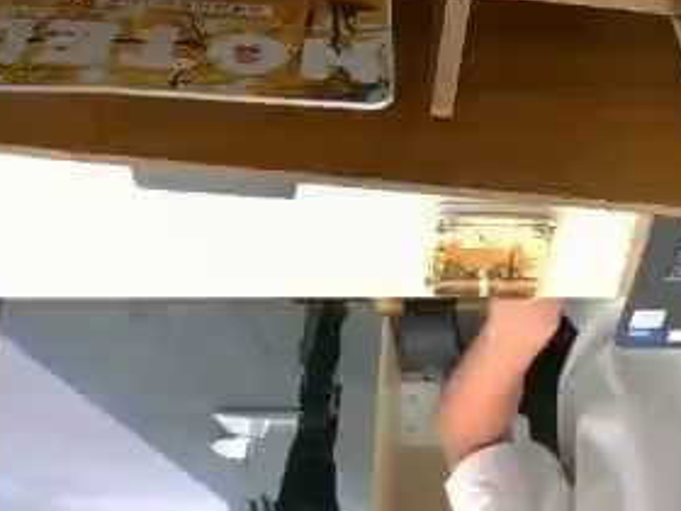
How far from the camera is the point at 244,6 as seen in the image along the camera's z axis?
15.3 cm

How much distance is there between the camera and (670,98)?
0.184 metres

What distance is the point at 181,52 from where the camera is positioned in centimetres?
14.4

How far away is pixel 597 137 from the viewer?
0.589ft

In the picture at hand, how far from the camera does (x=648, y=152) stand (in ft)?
0.586

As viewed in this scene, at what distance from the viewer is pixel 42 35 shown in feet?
0.476
